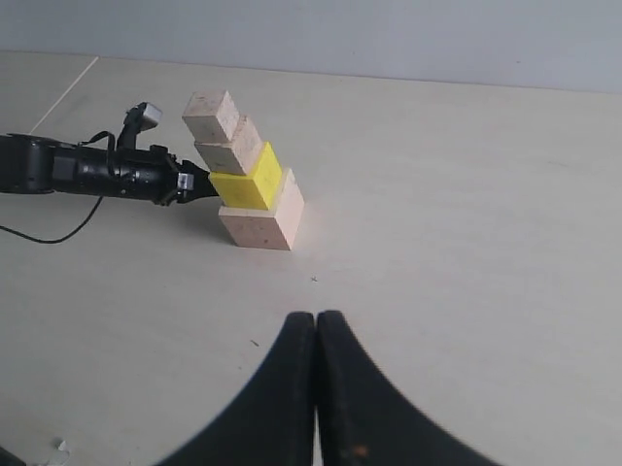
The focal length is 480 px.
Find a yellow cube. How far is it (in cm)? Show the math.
Pixel: (254, 189)
Opposite edges: (222, 200), (280, 168)
Apparent size = sqrt((280 - 222)^2 + (200 - 168)^2) = 66 px
True size ≈ 8.0 cm
Distance = focal length * true size / apparent size = 480 * 8.0 / 66 = 58.2 cm
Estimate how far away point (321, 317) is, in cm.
11.3
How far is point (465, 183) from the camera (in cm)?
64.0
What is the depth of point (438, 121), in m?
0.715
